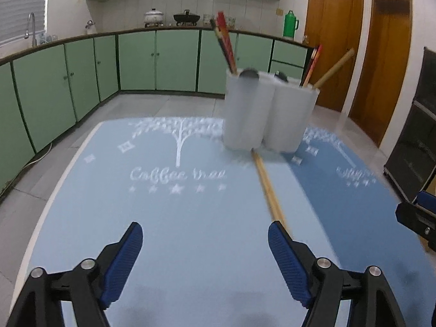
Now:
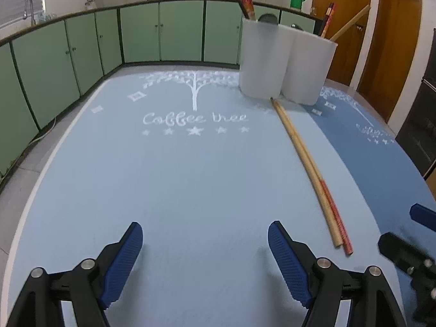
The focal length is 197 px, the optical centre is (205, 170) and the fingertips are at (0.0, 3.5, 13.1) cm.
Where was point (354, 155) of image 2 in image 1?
[329, 205]
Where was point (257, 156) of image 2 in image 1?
[230, 215]
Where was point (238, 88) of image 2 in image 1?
[220, 139]
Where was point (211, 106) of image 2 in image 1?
[193, 161]
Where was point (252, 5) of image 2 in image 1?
[234, 59]
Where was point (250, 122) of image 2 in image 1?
[228, 178]
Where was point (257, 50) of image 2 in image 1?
[238, 104]
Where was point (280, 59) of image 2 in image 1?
[261, 112]
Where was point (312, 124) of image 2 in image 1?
[290, 177]
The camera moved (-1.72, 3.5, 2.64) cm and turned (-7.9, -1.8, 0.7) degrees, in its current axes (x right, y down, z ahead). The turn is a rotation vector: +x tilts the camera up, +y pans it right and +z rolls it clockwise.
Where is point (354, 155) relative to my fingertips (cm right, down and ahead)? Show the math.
Match in image 1: (329, 205)
Lens distortion: too large to triangulate
Estimated depth ≈ 20.9 cm
Right of the camera ≈ 20.3 cm
Down from the camera ≈ -2.0 cm
From the fingertips = (right, down, depth) − fingertips = (20.3, -2.0, 20.9) − (0.0, 3.5, 13.1) = (20.3, -5.5, 7.8) cm
Between the fingers? no
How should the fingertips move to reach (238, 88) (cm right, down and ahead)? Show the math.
Match in image 1: (220, 139)
Lens distortion: too large to triangulate
Estimated depth ≈ 30.7 cm
Right of the camera ≈ 5.5 cm
Down from the camera ≈ -13.8 cm
From the fingertips = (right, down, depth) − fingertips = (5.5, -13.8, 30.7) − (0.0, 3.5, 13.1) = (5.5, -17.3, 17.6) cm
Between the fingers? no
